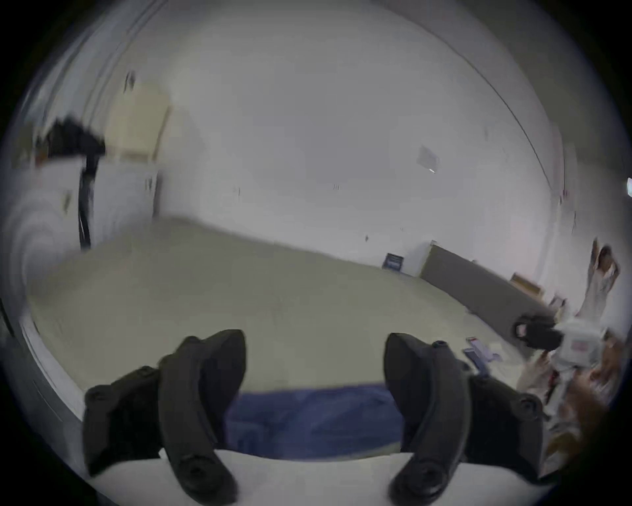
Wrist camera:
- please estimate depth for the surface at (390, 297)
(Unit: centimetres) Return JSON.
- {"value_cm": 88.6}
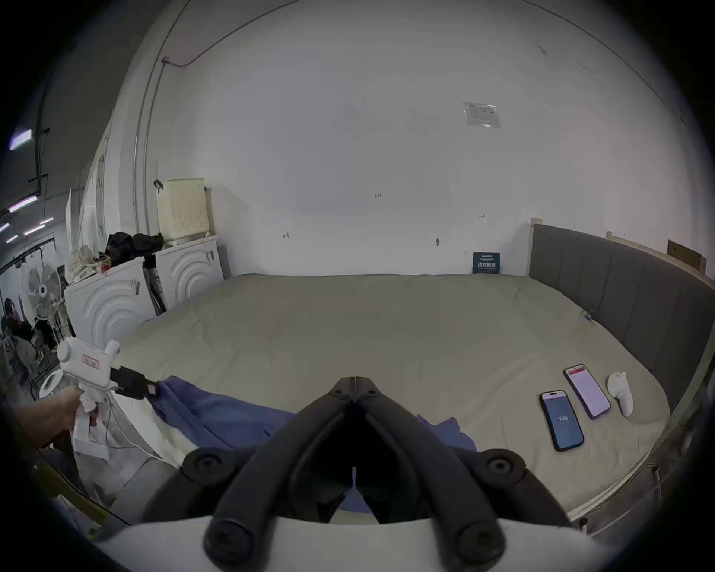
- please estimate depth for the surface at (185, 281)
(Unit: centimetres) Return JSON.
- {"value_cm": 111.2}
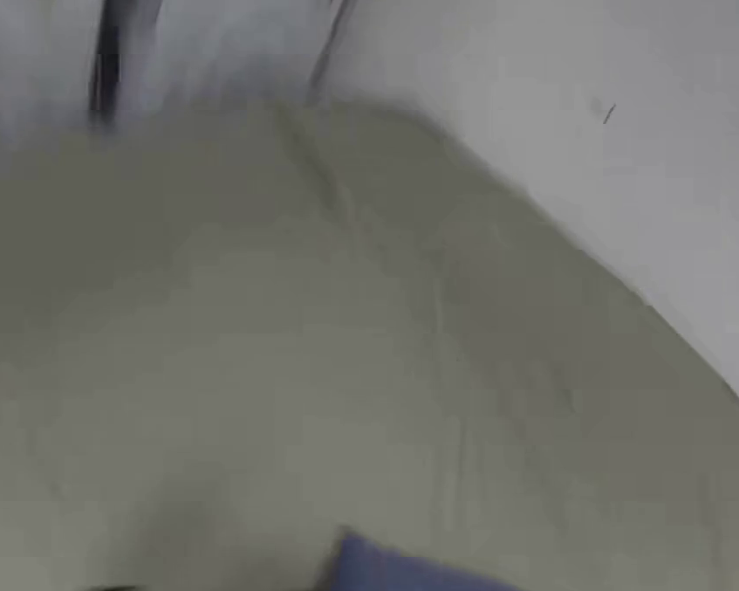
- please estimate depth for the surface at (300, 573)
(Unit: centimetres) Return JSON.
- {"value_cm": 26.0}
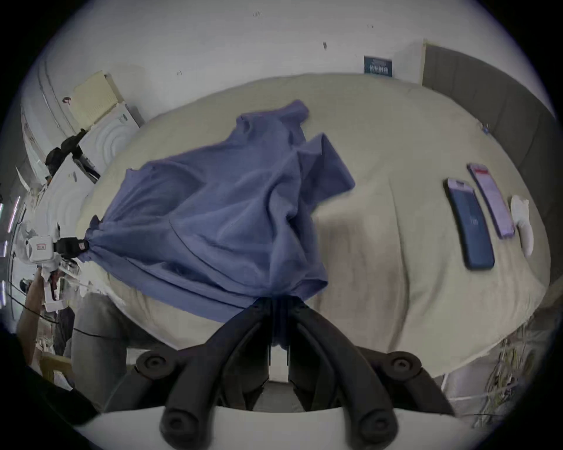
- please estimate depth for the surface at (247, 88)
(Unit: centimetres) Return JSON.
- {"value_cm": 65.0}
